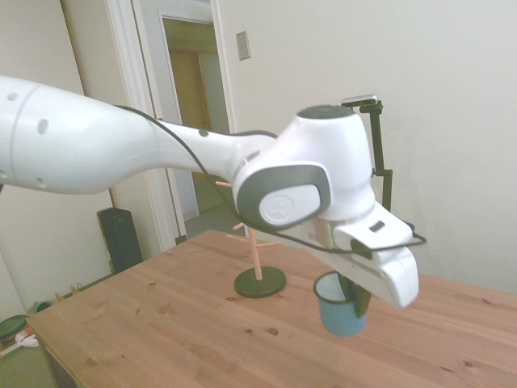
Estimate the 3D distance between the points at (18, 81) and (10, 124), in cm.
5.3
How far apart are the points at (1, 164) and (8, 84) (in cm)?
7.6
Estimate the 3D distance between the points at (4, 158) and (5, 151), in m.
0.008
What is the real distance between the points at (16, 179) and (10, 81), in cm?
9.4
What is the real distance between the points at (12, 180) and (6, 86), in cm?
9.0
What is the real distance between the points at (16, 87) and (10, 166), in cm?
7.5
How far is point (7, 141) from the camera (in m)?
0.29
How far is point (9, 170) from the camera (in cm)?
30.3
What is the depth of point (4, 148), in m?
0.29
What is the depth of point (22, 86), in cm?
30.6
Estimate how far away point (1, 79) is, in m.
0.30
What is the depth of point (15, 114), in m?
0.29
